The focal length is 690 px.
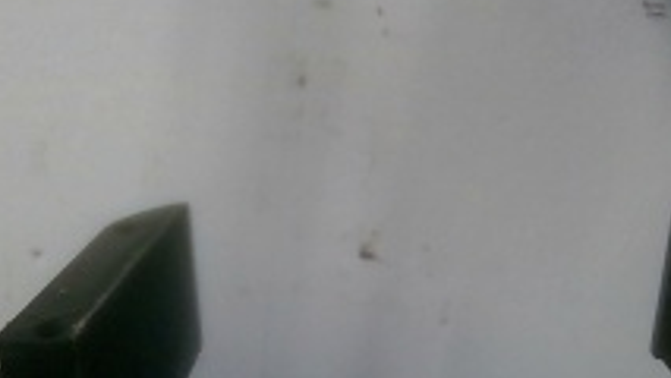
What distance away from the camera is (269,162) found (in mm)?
290

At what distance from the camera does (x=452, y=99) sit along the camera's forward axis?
0.27m

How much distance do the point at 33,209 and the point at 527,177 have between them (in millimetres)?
220

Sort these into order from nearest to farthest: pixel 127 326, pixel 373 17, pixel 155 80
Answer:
pixel 127 326, pixel 373 17, pixel 155 80

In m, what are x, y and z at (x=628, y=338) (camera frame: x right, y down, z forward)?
(0.118, 0.060, 0.268)

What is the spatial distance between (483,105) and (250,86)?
0.10 m

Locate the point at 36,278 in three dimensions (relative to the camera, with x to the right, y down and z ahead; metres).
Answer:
(-0.139, 0.042, 0.322)

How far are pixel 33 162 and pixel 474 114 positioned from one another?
0.20 metres

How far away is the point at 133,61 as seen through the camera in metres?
0.30

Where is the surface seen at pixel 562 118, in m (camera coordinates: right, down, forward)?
(0.088, -0.027, 0.263)

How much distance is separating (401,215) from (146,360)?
0.20 m

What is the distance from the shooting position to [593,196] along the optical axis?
264mm

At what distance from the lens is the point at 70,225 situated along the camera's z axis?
0.31m

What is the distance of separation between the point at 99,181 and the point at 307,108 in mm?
101

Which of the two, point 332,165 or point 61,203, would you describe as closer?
point 332,165

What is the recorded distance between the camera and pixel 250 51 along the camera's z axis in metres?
0.28

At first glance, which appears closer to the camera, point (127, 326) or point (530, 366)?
point (127, 326)

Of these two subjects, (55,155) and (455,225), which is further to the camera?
(55,155)

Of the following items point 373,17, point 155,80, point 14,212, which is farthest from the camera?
point 14,212

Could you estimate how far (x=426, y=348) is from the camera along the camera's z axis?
286mm

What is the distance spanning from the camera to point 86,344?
72 mm

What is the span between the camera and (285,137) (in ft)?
0.94
